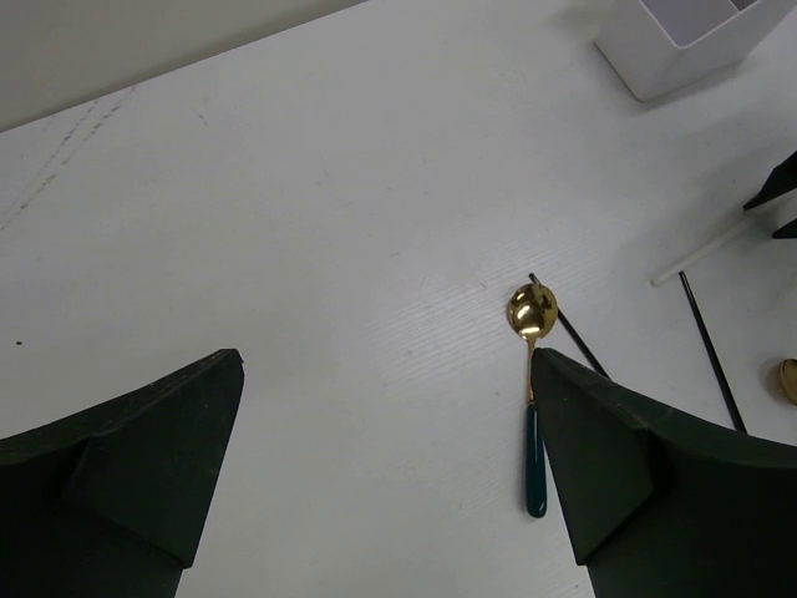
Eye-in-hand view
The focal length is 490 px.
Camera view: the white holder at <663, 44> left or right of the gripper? Right
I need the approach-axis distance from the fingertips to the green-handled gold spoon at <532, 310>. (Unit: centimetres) 17.5 centimetres
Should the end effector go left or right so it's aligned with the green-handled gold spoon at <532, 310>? Right
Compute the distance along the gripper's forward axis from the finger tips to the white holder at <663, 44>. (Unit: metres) 0.368 metres
